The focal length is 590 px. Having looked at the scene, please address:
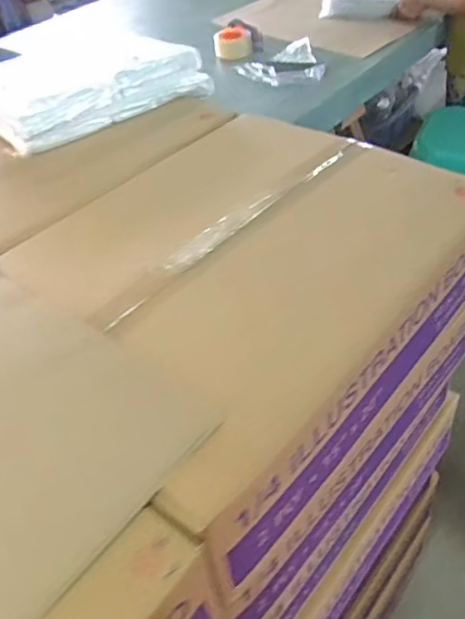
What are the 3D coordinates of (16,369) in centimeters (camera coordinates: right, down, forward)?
(-23.3, 6.4, 65.4)

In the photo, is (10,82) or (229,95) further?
(229,95)

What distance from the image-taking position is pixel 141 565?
400 mm

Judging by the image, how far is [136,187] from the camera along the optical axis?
80.9 centimetres

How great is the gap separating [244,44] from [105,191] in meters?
1.29

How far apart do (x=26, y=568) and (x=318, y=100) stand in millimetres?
1284

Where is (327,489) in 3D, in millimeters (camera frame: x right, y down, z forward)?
(99, 185, 616)

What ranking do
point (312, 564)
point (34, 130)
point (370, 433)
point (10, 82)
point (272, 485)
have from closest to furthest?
point (272, 485) < point (370, 433) < point (312, 564) < point (34, 130) < point (10, 82)

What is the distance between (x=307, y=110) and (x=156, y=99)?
0.66 m

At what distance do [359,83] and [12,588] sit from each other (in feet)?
4.54

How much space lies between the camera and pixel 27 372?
0.66 meters

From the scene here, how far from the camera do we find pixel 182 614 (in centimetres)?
42.2

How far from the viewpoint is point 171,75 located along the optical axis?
94.1cm

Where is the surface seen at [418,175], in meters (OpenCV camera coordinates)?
(0.225, -0.163, 0.702)

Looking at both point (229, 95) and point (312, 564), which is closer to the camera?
point (312, 564)

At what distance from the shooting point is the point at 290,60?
165.8cm

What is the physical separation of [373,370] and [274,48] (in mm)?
1825

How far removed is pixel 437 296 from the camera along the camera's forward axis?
0.63 m

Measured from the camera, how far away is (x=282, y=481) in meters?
0.48

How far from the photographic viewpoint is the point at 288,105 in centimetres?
160.8

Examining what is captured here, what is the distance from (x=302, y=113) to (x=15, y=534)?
1.20 metres

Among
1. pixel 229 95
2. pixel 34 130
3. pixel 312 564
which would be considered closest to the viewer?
pixel 312 564

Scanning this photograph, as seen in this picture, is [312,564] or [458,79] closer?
[312,564]
